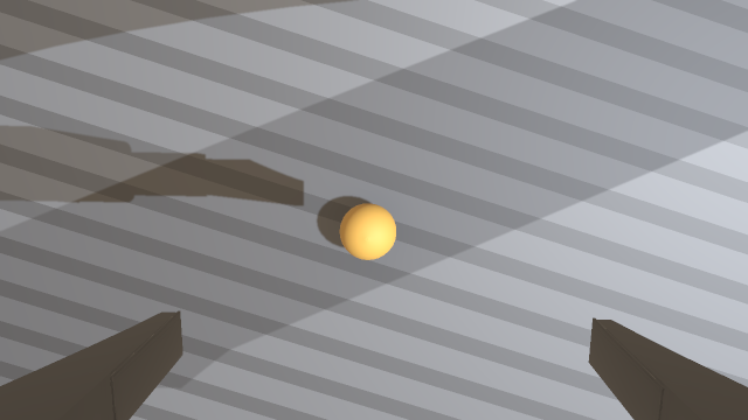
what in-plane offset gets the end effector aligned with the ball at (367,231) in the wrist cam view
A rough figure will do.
Left by 8 millimetres and up by 1 millimetre.
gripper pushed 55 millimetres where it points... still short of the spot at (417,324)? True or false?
True.
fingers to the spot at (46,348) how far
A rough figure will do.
241 millimetres.
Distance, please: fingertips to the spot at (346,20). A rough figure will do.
164 millimetres.
